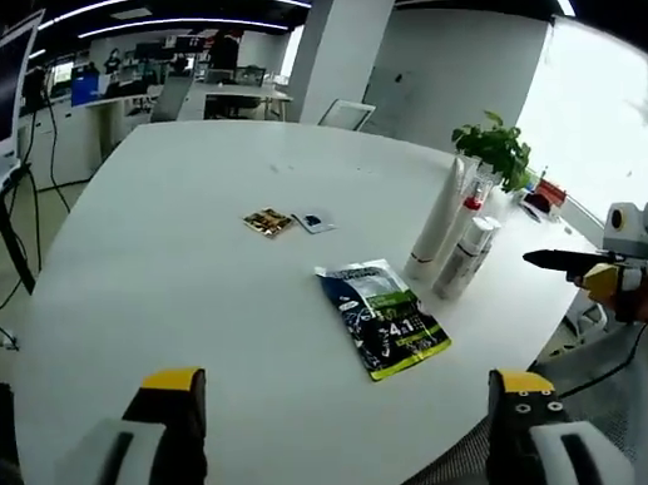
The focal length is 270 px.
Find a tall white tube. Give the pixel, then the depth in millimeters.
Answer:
(438, 217), 314 millimeters

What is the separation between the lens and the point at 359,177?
0.674m

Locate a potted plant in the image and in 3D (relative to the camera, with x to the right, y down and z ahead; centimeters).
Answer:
(494, 149), at (66.3, -37.9, 84.0)

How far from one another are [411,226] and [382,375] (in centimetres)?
34.2

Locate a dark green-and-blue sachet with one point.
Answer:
[385,320]

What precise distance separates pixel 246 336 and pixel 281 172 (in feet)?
1.430

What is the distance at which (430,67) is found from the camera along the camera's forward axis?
2.553 metres

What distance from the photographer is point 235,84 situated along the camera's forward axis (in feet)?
9.873

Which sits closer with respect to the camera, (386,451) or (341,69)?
(386,451)

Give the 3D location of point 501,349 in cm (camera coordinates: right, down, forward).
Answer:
(23.9, 14.4, 27.6)

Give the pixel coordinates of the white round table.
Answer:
(167,282)

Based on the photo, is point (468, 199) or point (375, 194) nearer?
point (468, 199)

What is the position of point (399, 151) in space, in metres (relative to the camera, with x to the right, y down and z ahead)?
(0.339, -0.426, 1.133)

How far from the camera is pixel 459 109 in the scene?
2.386 m

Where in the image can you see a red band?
(473, 202)

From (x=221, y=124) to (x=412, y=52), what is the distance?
10.359 ft

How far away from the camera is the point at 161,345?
0.205 meters

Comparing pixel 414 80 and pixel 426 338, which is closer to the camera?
pixel 426 338

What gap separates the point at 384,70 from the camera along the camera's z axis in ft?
10.373

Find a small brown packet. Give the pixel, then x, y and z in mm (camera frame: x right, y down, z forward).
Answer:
[267,222], at (-89, -32, 408)

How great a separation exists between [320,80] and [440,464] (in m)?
3.106

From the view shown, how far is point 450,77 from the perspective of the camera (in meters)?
2.370

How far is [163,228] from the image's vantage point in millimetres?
343
